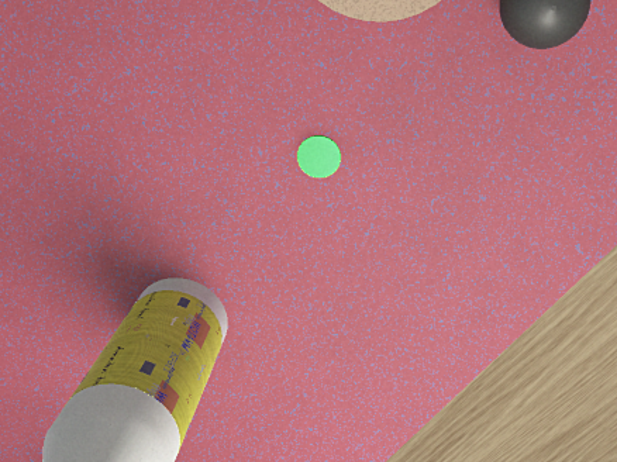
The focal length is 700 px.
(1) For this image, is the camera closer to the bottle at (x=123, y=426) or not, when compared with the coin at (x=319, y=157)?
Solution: yes
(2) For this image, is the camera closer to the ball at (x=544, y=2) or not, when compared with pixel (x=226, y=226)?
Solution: yes
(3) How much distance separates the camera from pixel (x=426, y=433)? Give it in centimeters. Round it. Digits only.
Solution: 128
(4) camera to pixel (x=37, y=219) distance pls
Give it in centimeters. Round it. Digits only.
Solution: 40
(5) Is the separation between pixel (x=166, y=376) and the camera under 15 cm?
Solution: no
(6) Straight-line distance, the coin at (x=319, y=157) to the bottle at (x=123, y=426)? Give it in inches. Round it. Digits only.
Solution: 6
